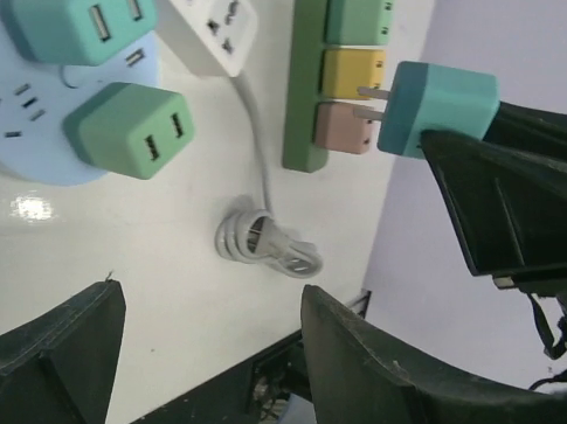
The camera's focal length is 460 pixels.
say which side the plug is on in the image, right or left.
left
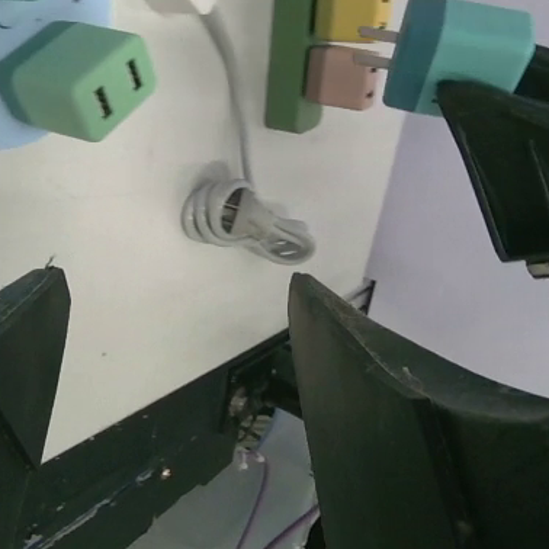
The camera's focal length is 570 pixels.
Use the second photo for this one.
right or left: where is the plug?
left
